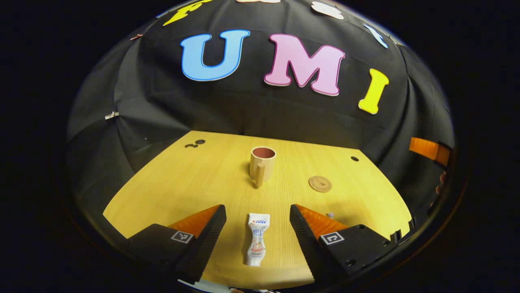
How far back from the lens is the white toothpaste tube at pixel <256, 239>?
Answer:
Roughly 20.2 centimeters from the viewpoint.
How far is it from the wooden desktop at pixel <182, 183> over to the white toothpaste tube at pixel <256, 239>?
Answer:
Roughly 29.7 centimeters.
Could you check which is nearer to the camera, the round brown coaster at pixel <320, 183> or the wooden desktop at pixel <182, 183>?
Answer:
The wooden desktop is nearer the lens.
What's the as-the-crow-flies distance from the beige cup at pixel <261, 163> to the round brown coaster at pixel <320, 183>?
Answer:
Close to 24.1 centimeters.
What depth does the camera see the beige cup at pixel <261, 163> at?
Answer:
34.4 centimeters or so.
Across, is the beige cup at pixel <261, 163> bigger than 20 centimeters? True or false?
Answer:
false
